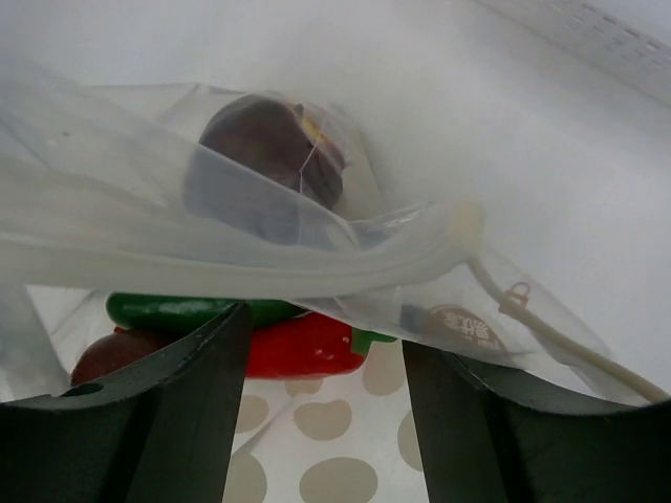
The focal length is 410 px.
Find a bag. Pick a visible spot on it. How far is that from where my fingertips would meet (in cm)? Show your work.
Where the fingertips would meet: pixel (325, 310), depth ≈ 14.9 cm
Bag: pixel (120, 199), depth ≈ 25.0 cm
Ahead = object depth - fingertip depth = 25.0 - 14.9 = 10.1 cm
Right of the fingertips ≈ -12.8 cm
Down from the fingertips ≈ -5.4 cm
Total distance = sqrt(ahead^2 + right^2 + down^2) = sqrt(10.1^2 + (-12.8)^2 + (-5.4)^2) = 17.2 cm
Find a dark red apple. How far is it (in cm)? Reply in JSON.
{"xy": [122, 348], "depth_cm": 19.8}
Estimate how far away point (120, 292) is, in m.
0.229
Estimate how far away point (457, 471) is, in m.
0.085
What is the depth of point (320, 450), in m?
0.252
